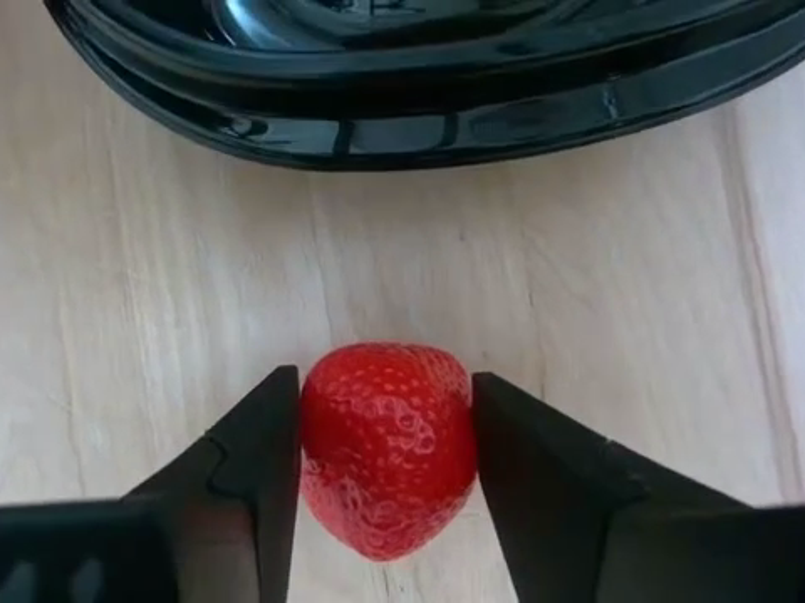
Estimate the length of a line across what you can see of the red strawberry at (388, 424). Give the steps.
Real size ≈ 3.9 cm
Edge pixels: (388, 342), (388, 560)
Size in pixels = 560 − 342 = 218 px
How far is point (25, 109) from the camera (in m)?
0.13
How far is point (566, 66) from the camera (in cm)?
7.4
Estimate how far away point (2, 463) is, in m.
0.13
